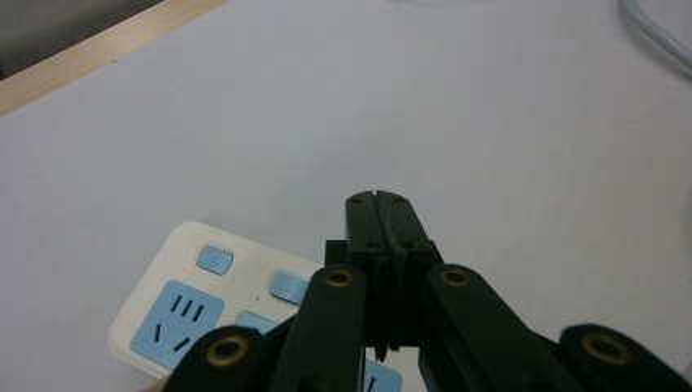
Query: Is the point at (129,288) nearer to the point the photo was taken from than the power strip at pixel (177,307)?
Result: no
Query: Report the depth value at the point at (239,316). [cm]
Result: 16.1 centimeters
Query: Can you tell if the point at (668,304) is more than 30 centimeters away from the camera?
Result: no
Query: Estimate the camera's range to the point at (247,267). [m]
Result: 0.174 meters
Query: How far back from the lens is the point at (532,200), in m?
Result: 0.205 meters
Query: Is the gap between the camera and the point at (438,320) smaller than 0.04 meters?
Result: no
